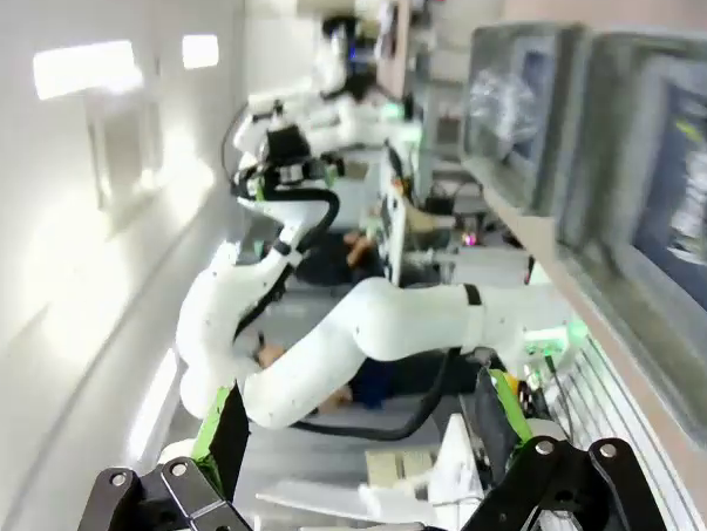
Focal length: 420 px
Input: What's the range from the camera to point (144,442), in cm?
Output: Approximately 274.8 centimeters.
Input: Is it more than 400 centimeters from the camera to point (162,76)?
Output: No.
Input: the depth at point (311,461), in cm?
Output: 318.3 centimeters or so.
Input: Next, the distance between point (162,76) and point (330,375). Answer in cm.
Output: Close to 317.5 centimeters.
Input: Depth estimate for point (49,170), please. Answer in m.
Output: Point (49,170) sits about 1.761 meters away.
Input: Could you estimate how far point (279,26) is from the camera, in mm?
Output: Close to 5001 millimeters.
